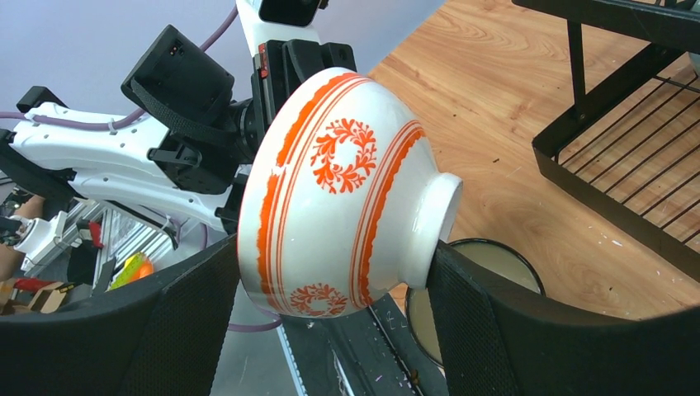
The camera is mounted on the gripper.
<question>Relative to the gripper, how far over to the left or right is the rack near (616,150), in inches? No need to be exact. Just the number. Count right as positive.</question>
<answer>12</answer>
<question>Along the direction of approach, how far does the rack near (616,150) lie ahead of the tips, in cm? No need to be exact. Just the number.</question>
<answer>20</answer>
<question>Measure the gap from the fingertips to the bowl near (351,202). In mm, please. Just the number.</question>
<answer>40</answer>
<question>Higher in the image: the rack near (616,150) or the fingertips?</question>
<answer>the rack near (616,150)</answer>
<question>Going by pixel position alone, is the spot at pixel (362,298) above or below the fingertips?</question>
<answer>below</answer>
